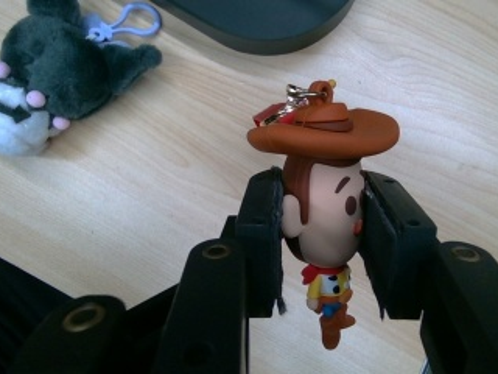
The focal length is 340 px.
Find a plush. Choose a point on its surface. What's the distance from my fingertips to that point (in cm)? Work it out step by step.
Where the fingertips would meet: at (320, 206), depth ≈ 11.2 cm
Plush: at (61, 74), depth ≈ 21.7 cm
Ahead = object depth - fingertip depth = 21.7 - 11.2 = 10.5 cm
Right of the fingertips ≈ -15.9 cm
Down from the fingertips ≈ -7.9 cm
Straight-line distance = sqrt(ahead^2 + right^2 + down^2) = sqrt(10.5^2 + (-15.9)^2 + (-7.9)^2) = 20.6 cm
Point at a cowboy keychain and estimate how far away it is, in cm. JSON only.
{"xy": [312, 130], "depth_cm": 8.6}
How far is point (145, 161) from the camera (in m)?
0.26
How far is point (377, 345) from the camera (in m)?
0.27
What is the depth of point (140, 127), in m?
0.26
